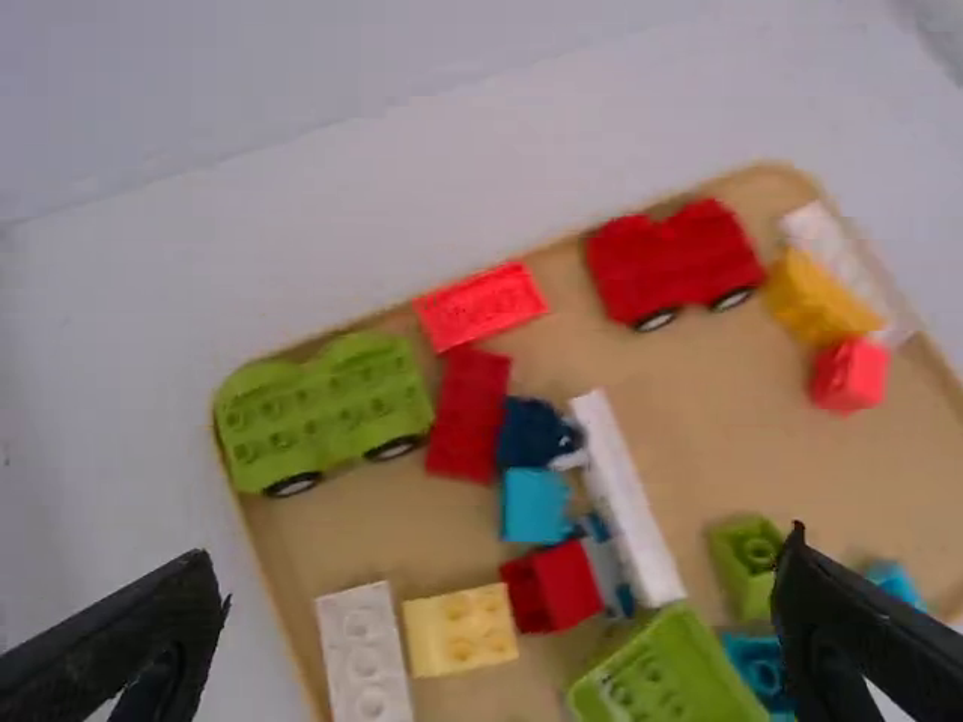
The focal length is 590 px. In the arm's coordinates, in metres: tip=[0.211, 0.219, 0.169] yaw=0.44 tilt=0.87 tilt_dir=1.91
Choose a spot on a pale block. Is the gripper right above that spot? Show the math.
Pale block: pixel (462, 629)
Where the gripper would land: (450, 606)
Offset right in the picture ≈ 0.006 m
Offset up in the picture ≈ -0.009 m
Picture right, in the arm's axes = (cos(yaw), sin(yaw)) = (cos(0.44), sin(0.44)) = (0.905, 0.426)
Picture up, in the arm's axes = (-sin(yaw), cos(yaw)) = (-0.426, 0.905)
Move = offset right × picture right + offset up × picture up = 0.006 × (0.905, 0.426) + (-0.009) × (-0.426, 0.905) = (0.009, -0.006) m
Goal = tip + move = (0.211, 0.219) + (0.009, -0.006) = (0.220, 0.213) m
Length of the move = √(0.009² + (-0.006)²) = 0.011 m
Lined up (within 0.02 m)? 0.011 < 0.02, so yes
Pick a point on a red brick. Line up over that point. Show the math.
Red brick: pixel (552, 584)
Where the gripper would land: (450, 606)
Offset right in the picture ≈ 0.045 m
Offset up in the picture ≈ 0.009 m
Picture right, in the arm's axes = (cos(yaw), sin(yaw)) = (cos(0.44), sin(0.44)) = (0.905, 0.426)
Picture up, in the arm's axes = (-sin(yaw), cos(yaw)) = (-0.426, 0.905)
Move = offset right × picture right + offset up × picture up = 0.045 × (0.905, 0.426) + 0.009 × (-0.426, 0.905) = (0.037, 0.027) m
Goal = tip + move = (0.211, 0.219) + (0.037, 0.027) = (0.248, 0.246) m
Length of the move = √(0.037² + 0.027²) = 0.046 m
Lined up already (within 0.02 m)? 0.046 ≥ 0.02, so no
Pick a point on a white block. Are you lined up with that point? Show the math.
White block: pixel (363, 662)
Where the gripper would land: (450, 606)
Offset right in the picture ≈ -0.037 m
Offset up in the picture ≈ -0.022 m
Picture right, in the arm's axes = (cos(yaw), sin(yaw)) = (cos(0.44), sin(0.44)) = (0.905, 0.426)
Picture up, in the arm's axes = (-sin(yaw), cos(yaw)) = (-0.426, 0.905)
Move = offset right × picture right + offset up × picture up = -0.037 × (0.905, 0.426) + (-0.022) × (-0.426, 0.905) = (-0.024, -0.036) m
Goal = tip + move = (0.211, 0.219) + (-0.024, -0.036) = (0.187, 0.183) m
Length of the move = √((-0.024)² + (-0.036)²) = 0.043 m
Lined up (within 0.02 m)? 0.043 ≥ 0.02, so no
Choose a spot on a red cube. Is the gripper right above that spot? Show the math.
Red cube: pixel (850, 378)
Where the gripper would land: (450, 606)
Offset right in the picture ≈ 0.205 m
Offset up in the picture ≈ 0.109 m
Picture right, in the arm's axes = (cos(yaw), sin(yaw)) = (cos(0.44), sin(0.44)) = (0.905, 0.426)
Picture up, in the arm's axes = (-sin(yaw), cos(yaw)) = (-0.426, 0.905)
Move = offset right × picture right + offset up × picture up = 0.205 × (0.905, 0.426) + 0.109 × (-0.426, 0.905) = (0.139, 0.186) m
Goal = tip + move = (0.211, 0.219) + (0.139, 0.186) = (0.350, 0.405) m
Length of the move = √(0.139² + 0.186²) = 0.232 m
Lined up (within 0.02 m)? 0.232 ≥ 0.02, so no
